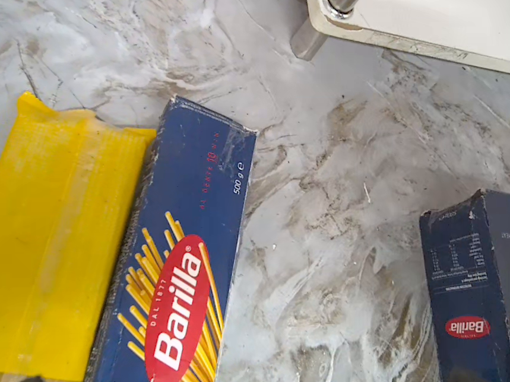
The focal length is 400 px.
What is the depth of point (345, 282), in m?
0.327
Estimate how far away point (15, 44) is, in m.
0.289
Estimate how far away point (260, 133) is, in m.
0.344
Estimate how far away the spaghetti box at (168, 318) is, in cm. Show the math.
True size ≈ 7.1 cm
Edges: (106, 301), (223, 334)
Apparent size = sqrt((223 - 106)^2 + (334 - 301)^2) = 122 px
Distance = focal length * true size / apparent size = 400 * 7.1 / 122 = 23.3 cm
